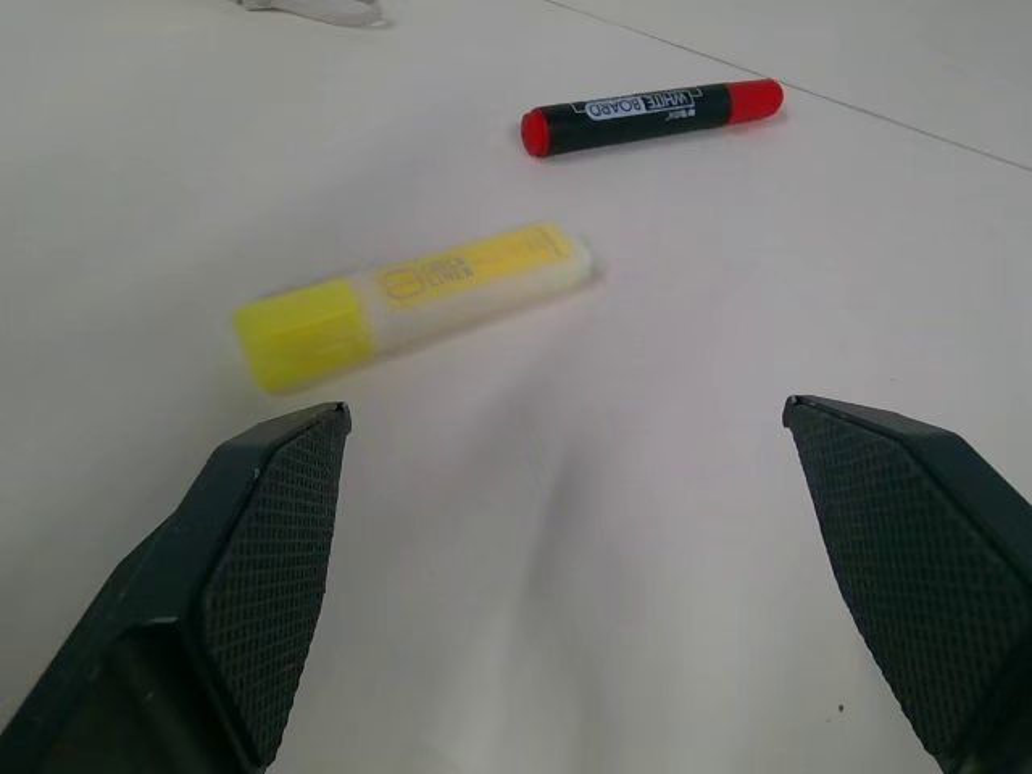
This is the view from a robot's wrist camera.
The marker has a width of 1.8 centimeters.
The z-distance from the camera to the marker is 25.8 centimeters.
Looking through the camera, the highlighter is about 18.2 centimeters away.
